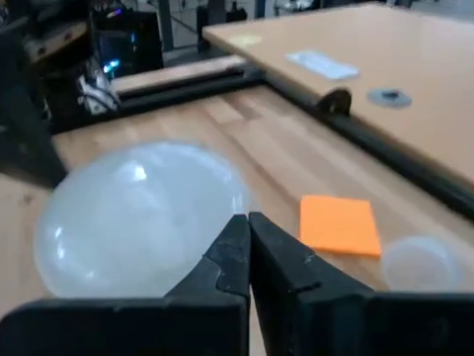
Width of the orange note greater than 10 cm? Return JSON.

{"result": false}

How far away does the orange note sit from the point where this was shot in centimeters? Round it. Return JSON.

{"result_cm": 33}

